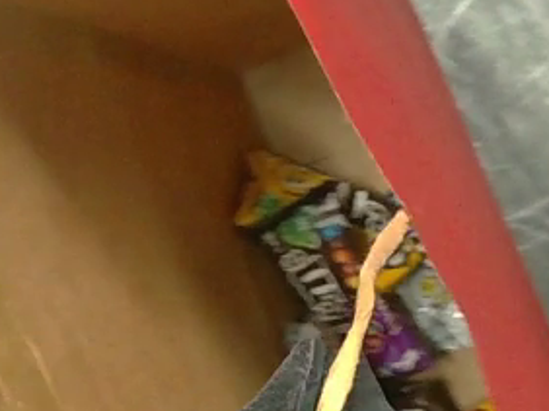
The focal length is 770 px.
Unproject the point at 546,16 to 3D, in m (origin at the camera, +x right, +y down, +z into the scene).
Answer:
(0.178, -0.124, 0.494)

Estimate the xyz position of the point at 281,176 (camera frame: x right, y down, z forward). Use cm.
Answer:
(0.5, -1.6, 43.1)

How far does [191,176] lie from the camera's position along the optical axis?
0.41 meters

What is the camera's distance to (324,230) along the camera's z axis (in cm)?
41.9

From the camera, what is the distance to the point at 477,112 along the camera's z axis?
48.0 cm

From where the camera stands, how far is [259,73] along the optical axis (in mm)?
468

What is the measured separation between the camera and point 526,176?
475 mm

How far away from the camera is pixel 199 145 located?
0.42 m

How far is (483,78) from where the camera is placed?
0.48 m

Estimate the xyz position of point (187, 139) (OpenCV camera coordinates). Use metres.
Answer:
(-0.044, -0.034, 0.408)

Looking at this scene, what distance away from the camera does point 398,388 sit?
416mm

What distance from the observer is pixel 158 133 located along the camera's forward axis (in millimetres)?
387
